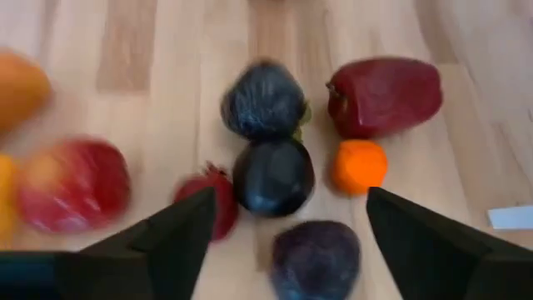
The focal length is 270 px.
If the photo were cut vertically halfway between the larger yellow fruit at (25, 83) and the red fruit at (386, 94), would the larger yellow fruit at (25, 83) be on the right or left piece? Left
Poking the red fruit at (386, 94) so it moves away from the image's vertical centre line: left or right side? Left
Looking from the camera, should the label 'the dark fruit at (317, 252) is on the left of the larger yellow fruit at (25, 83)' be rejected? Yes
